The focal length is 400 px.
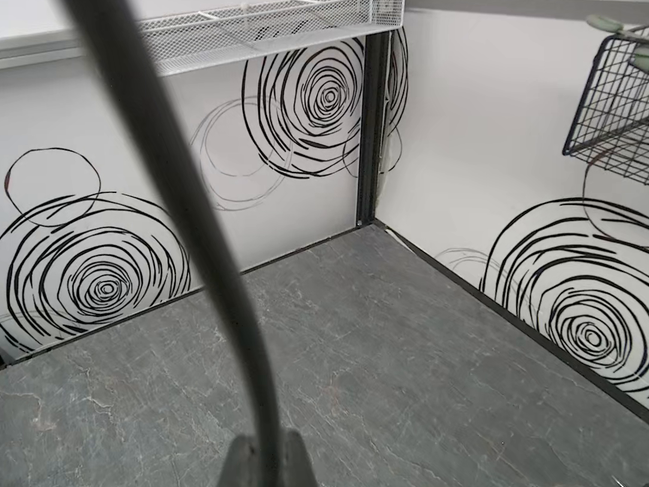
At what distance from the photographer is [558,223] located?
60.6 cm

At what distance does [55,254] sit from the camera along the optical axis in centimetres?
57.1

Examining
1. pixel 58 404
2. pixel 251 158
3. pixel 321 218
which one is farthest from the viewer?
pixel 321 218

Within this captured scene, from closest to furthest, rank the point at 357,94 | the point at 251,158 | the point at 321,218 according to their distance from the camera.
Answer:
the point at 251,158, the point at 357,94, the point at 321,218

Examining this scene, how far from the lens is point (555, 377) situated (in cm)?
57.4

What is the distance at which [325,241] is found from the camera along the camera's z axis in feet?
2.61

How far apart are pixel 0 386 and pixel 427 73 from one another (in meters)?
0.79

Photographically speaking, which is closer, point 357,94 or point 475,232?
point 475,232

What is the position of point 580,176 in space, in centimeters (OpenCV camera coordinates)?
(31.9, -8.2, 56.4)

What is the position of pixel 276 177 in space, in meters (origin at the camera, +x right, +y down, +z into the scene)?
(-0.095, -0.117, 0.746)

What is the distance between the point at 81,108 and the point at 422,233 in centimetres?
62.7

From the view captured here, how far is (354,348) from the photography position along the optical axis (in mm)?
591

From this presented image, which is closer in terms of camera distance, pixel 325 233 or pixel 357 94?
pixel 357 94

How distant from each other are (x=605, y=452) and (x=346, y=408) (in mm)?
278

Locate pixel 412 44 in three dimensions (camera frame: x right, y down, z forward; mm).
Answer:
(146, -321, 705)

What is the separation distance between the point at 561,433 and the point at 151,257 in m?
0.61

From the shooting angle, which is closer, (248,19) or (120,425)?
(120,425)

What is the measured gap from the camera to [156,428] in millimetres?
479

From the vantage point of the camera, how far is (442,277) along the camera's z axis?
2.373 feet

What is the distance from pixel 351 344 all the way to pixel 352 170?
0.37 metres

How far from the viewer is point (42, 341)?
616 mm

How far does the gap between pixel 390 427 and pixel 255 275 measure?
0.33 metres

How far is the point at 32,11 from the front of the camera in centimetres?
42.5
